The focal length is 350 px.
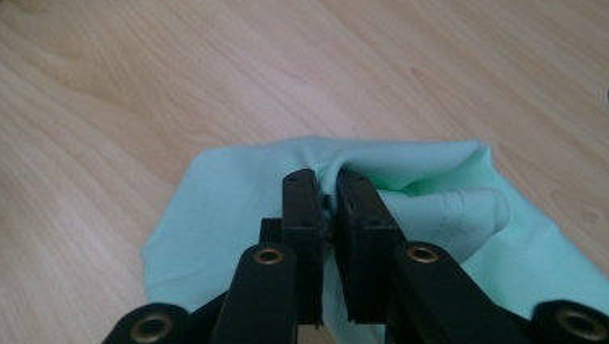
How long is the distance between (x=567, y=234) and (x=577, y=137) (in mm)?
69

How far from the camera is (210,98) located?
0.735 feet

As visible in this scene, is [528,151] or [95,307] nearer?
[95,307]

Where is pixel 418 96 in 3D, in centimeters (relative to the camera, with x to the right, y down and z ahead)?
(7.5, -5.0, 23.8)

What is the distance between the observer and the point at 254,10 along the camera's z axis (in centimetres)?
25.3

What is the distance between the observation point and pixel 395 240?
0.08 meters

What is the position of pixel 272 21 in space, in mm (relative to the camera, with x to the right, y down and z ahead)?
(-23, -107, 250)

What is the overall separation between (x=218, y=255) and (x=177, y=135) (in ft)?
0.27

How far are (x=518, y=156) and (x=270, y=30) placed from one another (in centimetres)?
18.4

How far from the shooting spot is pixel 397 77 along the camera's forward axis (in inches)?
9.53

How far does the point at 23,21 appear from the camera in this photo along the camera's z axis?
0.23 meters

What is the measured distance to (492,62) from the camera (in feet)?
0.83

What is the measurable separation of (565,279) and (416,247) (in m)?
0.17

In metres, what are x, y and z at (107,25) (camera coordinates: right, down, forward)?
(-0.137, -0.102, 0.239)

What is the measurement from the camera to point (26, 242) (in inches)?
7.23

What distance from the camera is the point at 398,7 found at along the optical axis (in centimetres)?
26.6

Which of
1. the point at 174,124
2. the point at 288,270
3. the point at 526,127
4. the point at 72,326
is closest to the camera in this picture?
the point at 288,270

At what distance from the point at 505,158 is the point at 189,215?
0.639 feet

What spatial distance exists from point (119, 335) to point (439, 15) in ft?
0.94

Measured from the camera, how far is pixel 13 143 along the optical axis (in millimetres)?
203

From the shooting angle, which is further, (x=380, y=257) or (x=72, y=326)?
(x=72, y=326)

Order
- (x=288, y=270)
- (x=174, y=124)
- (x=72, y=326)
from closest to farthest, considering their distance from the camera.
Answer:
1. (x=288, y=270)
2. (x=72, y=326)
3. (x=174, y=124)

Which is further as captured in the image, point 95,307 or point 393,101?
point 393,101
